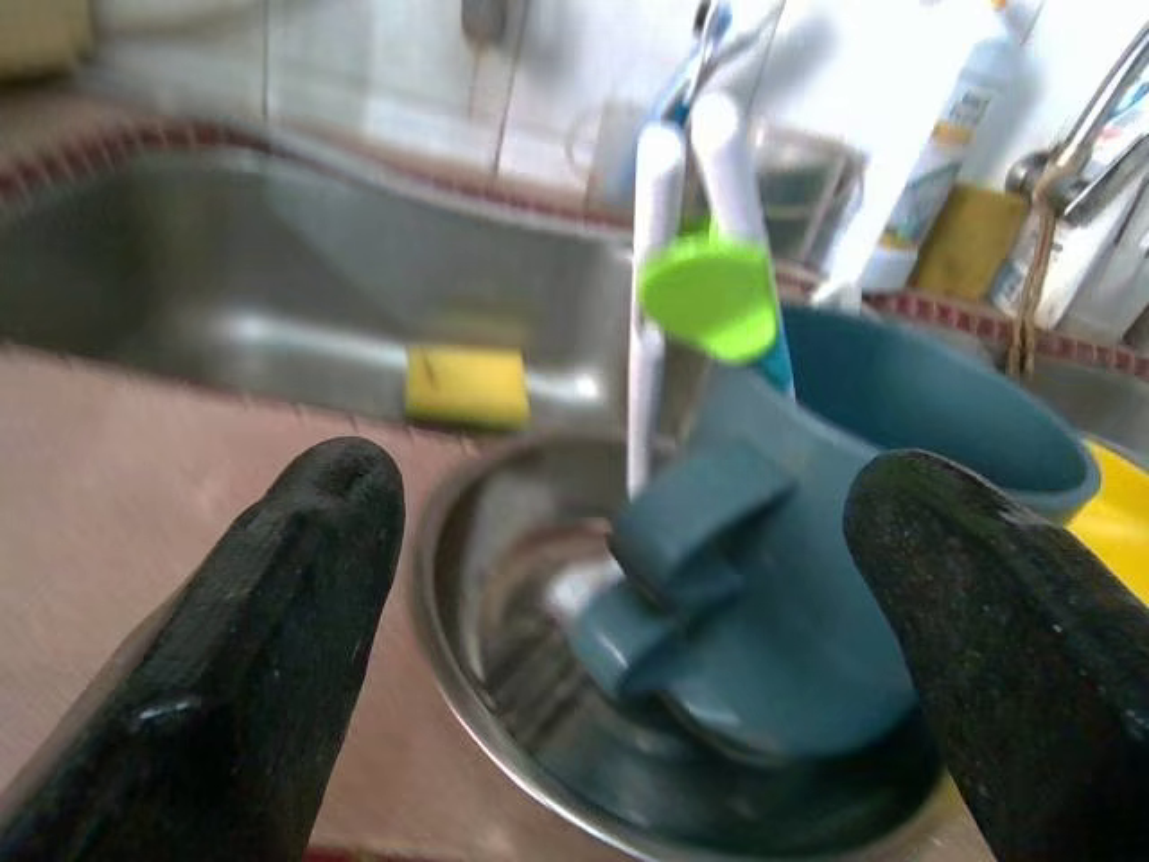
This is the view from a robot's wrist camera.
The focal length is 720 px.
Scanning the image like a line of Arabic text, which would you come to first, the blue mug located at column 744, row 618 or the yellow sponge located at column 456, row 385?
the blue mug
Calling sorted(objects, key=lambda o: o.y) on pixel coordinates with y pointing down, which is first, the blue mug located at column 744, row 618 or the yellow sponge located at column 456, row 385?
the yellow sponge
Suppose the blue mug located at column 744, row 618 is moved to where the yellow sponge located at column 456, row 385 now sits. Which way does it go in the image, left or right?
left
Suppose the image is mirrored top-to-bottom; is the blue mug located at column 744, row 618 then positioned lower in it than the yellow sponge located at column 456, row 385?
no
